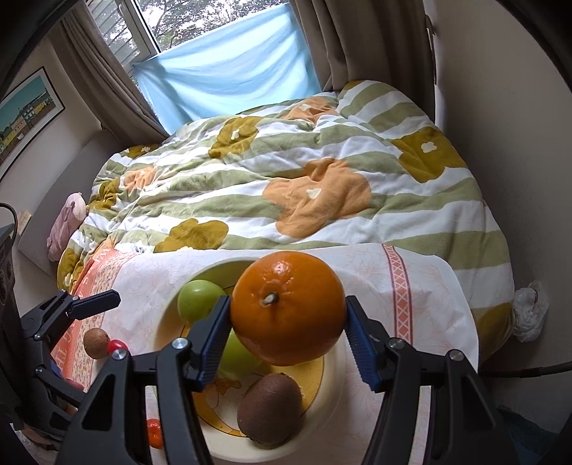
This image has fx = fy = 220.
**Question:** Pick the nearer of the point at (132, 126) and the point at (145, 206).
**Answer:** the point at (145, 206)

**Question:** I need to know which is nearer the camera, the point at (373, 421) or the point at (229, 391).
**Answer:** the point at (373, 421)

**Question:** I'd like the distance from the camera to the point at (185, 152). No need to be exact.
**Answer:** about 0.90m

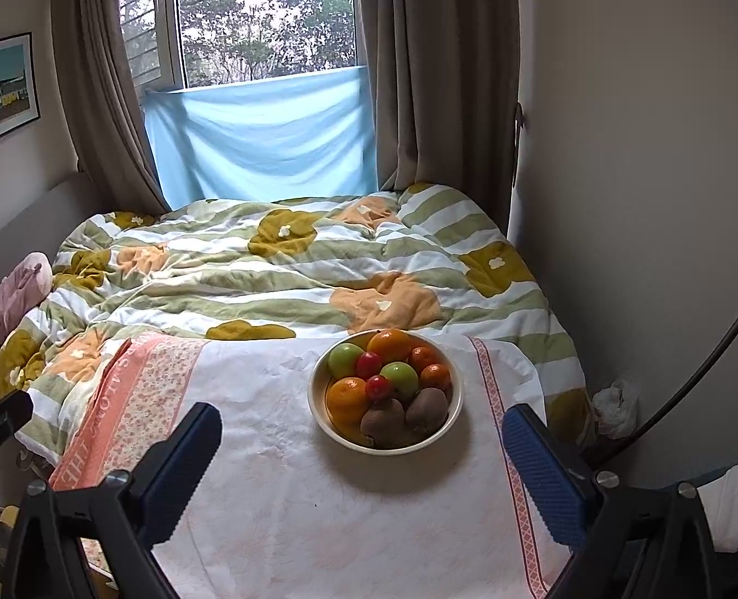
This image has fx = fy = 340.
**Question:** Pick the nearer of the point at (139, 152) and the point at (587, 552).
**Answer:** the point at (587, 552)

**Question:** I need to know which is nearer the camera, the point at (302, 176) or the point at (536, 446).
**Answer:** the point at (536, 446)

**Question:** I'd like the distance from the camera to the point at (552, 159). No need to be exact.
**Answer:** about 1.01m

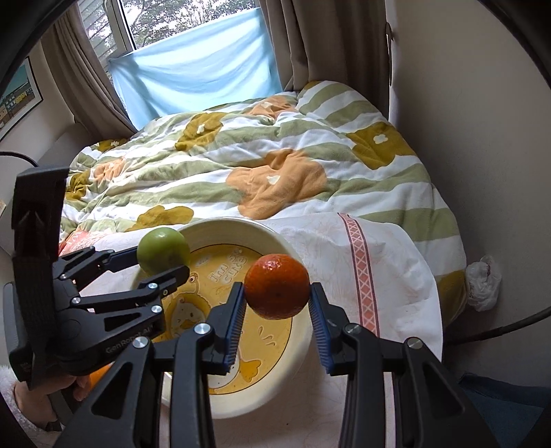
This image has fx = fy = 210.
**Question:** Pick the nearer of the point at (180, 223) and the point at (283, 378).
**Answer:** the point at (283, 378)

**Question:** I need to know which is nearer the camera, the point at (274, 407) or the point at (203, 155).
**Answer:** the point at (274, 407)

**Question:** I'd like the distance from the camera to the point at (273, 185). No need to be exact.
**Answer:** about 0.54m

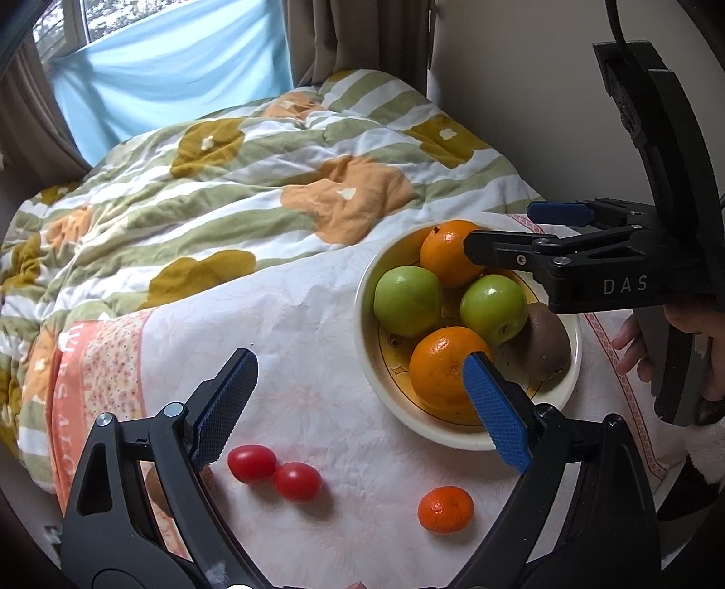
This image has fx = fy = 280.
**Question:** Pick the nearer of the point at (206, 264) and the point at (297, 281).
**Answer:** the point at (297, 281)

**Question:** I need to know which is nearer the camera, the point at (429, 254) or the point at (505, 67).
**Answer:** the point at (429, 254)

**Question:** I'd like the distance from the camera to the point at (422, 337). No need to be exact.
**Answer:** about 0.22m

